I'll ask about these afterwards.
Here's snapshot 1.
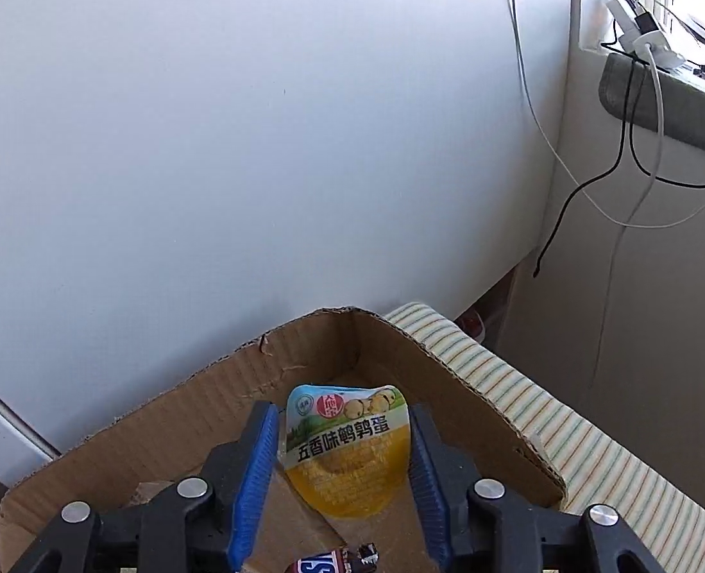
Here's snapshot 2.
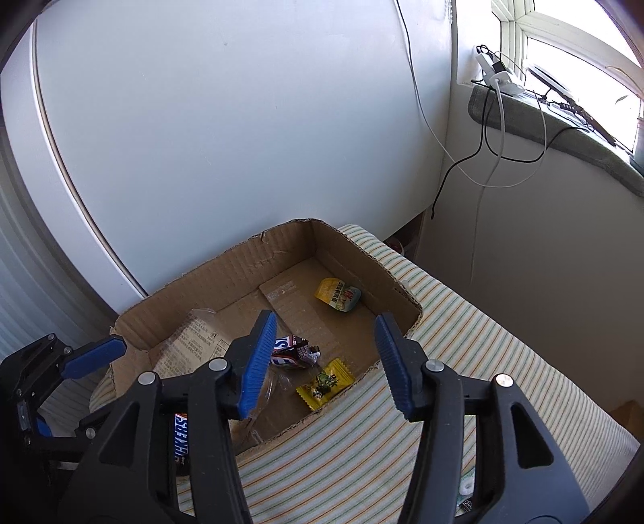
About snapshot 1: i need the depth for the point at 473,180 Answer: 349 millimetres.
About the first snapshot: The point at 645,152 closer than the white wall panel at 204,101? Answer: Nope.
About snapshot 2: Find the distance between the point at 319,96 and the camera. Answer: 239 millimetres.
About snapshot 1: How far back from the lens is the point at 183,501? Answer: 66 millimetres.
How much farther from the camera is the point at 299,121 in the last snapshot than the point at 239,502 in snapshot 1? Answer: 174 millimetres.
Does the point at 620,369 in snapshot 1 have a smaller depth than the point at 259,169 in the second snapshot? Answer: Nope.
